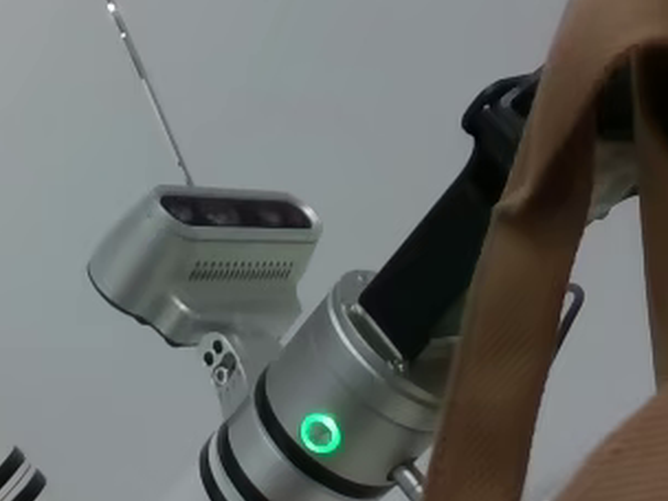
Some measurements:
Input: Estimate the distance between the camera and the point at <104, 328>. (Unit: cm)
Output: 84.7
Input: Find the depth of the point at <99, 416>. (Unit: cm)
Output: 84.5
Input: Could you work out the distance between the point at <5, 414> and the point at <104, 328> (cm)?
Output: 8.1
